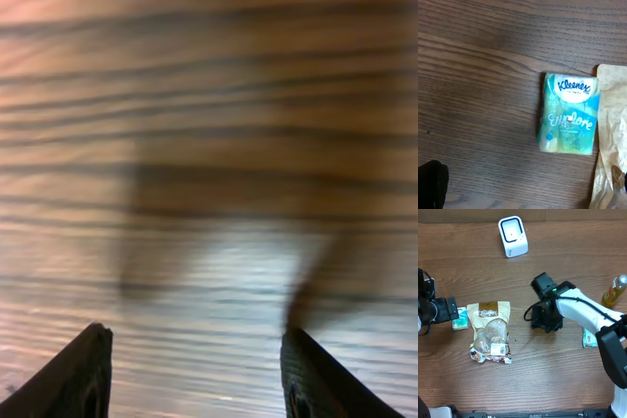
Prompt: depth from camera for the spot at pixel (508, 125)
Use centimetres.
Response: 20.0 cm

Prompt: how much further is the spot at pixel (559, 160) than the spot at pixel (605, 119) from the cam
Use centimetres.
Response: 3.0 cm

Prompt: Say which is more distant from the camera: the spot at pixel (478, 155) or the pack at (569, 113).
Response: The spot at pixel (478, 155)

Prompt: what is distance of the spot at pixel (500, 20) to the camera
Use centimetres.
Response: 18.4 cm

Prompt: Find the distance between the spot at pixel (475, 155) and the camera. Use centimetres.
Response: 20.5 cm

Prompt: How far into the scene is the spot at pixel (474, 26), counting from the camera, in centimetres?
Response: 18.5 cm

